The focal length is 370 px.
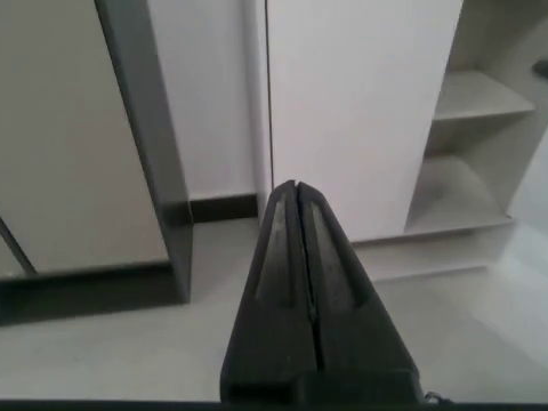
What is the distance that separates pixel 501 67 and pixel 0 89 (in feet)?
2.682

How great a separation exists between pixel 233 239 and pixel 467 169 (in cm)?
54.8

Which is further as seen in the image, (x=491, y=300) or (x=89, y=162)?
(x=491, y=300)

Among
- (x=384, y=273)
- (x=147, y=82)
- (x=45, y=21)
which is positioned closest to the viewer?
(x=45, y=21)

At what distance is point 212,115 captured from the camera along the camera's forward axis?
765 millimetres

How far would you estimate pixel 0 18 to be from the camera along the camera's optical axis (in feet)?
1.290

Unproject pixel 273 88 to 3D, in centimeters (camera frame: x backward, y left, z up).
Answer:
(-48.7, 0.1, 15.3)

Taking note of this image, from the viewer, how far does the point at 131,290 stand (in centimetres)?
73.1

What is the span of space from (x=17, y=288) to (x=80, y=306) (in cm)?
14.2

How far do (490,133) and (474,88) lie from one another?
0.105 m

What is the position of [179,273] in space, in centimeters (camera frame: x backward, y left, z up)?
(-67.1, 17.2, -12.4)

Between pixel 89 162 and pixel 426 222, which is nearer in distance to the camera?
pixel 89 162

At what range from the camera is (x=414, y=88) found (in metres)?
0.515

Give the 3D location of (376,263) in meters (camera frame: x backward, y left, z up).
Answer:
(-0.789, -0.216, -0.123)

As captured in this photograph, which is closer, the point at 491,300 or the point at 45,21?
the point at 45,21

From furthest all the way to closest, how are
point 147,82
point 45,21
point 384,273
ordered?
point 384,273, point 147,82, point 45,21

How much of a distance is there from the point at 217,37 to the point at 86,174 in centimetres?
34.5

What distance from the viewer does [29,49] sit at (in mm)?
414

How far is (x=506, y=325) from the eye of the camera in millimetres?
701

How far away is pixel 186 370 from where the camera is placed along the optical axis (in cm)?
62.9

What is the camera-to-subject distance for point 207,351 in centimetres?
65.7

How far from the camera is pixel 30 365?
2.079 ft

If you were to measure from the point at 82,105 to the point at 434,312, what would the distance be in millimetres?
697
